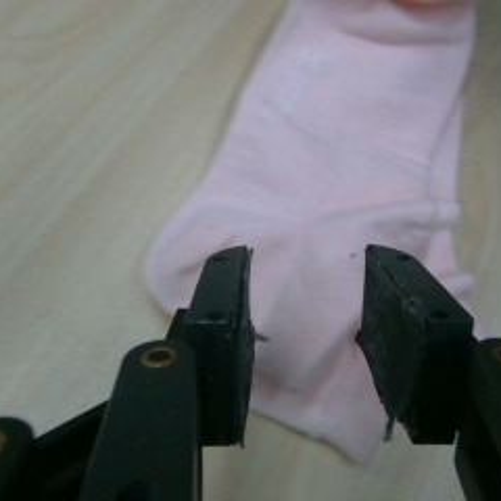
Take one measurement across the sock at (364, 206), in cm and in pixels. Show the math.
True size ≈ 10.6 cm
Opposite edges: (230, 130), (457, 259)
Size in pixels = √((457 − 230)² + (259 − 130)²) = 261 px
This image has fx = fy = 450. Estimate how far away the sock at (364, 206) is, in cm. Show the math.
Distance = focal length × true size ÷ size in pixels = 450 × 10.6 ÷ 261 = 18.3 cm
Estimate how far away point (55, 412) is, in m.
0.138
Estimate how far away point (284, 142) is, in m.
0.190
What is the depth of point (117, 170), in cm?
17.6
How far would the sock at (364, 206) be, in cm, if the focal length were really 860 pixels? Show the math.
Distance = focal length × true size ÷ size in pixels = 860 × 10.6 ÷ 261 = 34.9 cm
